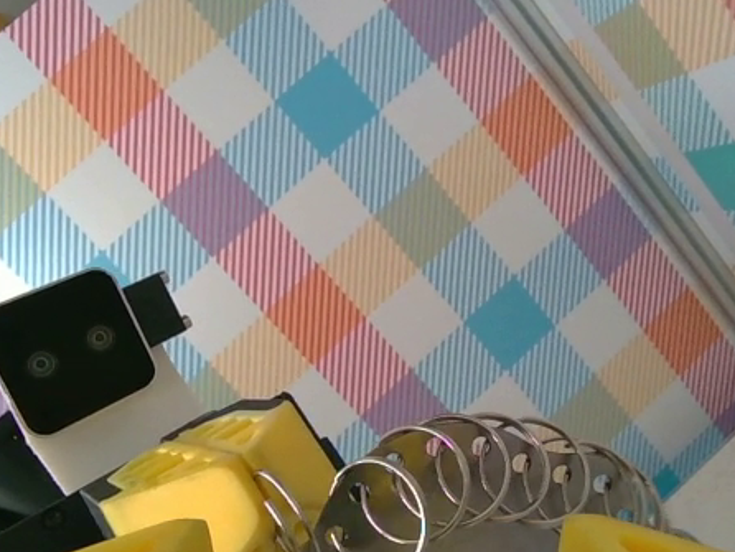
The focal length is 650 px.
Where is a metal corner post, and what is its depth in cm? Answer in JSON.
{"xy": [628, 155], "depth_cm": 79.6}
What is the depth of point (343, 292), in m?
0.782
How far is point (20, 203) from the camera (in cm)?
71.4
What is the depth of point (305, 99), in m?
0.751
